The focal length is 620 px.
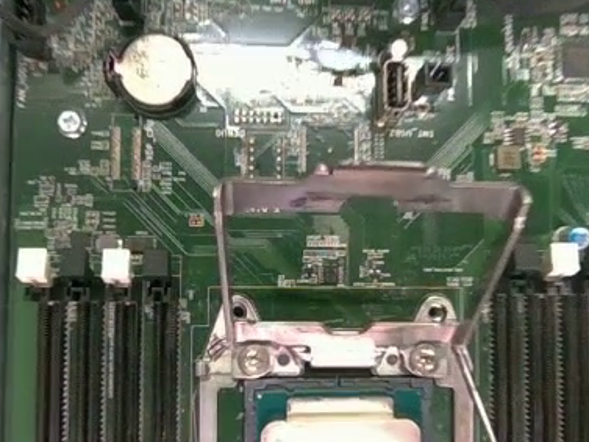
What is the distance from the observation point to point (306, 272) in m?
0.174

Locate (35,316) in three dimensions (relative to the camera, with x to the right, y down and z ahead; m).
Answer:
(-0.070, 0.026, 0.167)

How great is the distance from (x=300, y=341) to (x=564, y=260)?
72 mm

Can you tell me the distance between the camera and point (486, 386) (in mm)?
171

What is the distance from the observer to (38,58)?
0.177 meters

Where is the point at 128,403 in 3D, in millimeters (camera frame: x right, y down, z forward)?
(-45, 49, 166)

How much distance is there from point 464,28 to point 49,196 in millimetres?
128

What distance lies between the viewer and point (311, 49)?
180 millimetres

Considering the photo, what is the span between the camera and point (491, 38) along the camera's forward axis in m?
0.183

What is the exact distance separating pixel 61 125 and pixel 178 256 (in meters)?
0.049

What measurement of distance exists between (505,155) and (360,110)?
0.044m

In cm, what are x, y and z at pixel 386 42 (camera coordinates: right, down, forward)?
(2.7, -5.2, 18.2)

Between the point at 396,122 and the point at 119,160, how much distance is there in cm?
7.9

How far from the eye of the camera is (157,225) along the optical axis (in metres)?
0.173

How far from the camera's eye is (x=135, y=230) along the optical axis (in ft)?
0.568

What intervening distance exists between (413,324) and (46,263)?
0.321 ft

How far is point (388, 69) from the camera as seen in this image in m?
0.169

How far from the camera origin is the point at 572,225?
0.178m
